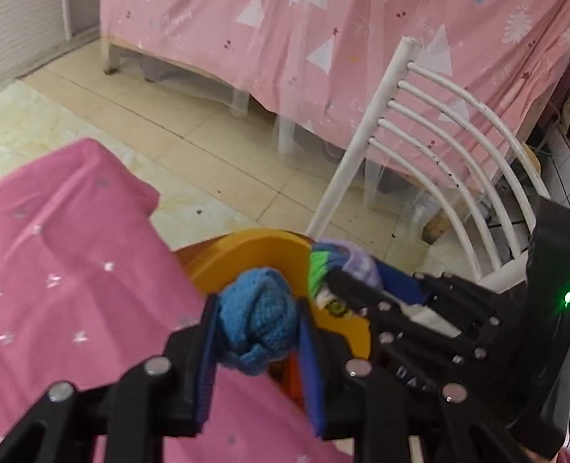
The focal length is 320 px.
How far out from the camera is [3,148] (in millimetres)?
1057

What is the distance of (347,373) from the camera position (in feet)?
0.25

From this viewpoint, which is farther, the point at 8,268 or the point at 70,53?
the point at 70,53

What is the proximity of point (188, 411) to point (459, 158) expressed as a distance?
126.3 cm

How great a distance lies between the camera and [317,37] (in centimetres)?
103.0

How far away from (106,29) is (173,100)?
597 millimetres

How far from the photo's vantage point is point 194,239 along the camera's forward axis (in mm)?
1092

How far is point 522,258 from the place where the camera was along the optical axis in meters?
0.33

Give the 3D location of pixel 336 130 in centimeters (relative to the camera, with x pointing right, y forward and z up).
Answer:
(20.7, 121.2, 39.4)

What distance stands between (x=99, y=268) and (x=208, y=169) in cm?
114.7

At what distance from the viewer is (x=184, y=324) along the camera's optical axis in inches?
7.41

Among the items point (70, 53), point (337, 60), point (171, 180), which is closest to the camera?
point (337, 60)

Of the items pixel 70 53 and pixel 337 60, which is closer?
pixel 337 60

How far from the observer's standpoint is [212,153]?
133.8 centimetres

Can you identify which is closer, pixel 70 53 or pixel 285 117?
pixel 285 117

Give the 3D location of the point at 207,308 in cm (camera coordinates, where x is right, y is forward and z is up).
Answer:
(-2.6, 10.4, -2.6)

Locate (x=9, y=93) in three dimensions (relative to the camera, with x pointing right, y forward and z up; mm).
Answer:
(-1615, 1257, 838)

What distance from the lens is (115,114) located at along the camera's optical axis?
133.9 cm

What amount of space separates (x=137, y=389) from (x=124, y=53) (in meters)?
2.01

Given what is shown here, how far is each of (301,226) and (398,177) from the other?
1.497 feet

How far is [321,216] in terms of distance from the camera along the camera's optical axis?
646mm

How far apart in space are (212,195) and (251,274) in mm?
1150

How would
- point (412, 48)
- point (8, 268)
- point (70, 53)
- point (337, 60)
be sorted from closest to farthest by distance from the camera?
point (8, 268), point (412, 48), point (337, 60), point (70, 53)
